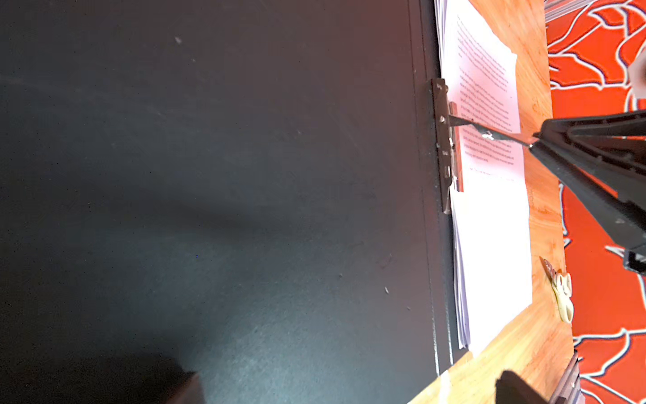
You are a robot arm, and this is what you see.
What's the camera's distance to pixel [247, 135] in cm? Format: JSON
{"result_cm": 12.0}
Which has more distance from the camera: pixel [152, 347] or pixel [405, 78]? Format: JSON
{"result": "pixel [405, 78]"}
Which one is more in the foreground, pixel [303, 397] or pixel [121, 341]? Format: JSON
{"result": "pixel [121, 341]"}
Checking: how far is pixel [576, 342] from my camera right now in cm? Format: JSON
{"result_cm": 60.4}
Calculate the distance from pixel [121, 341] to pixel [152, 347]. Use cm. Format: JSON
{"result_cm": 0.8}
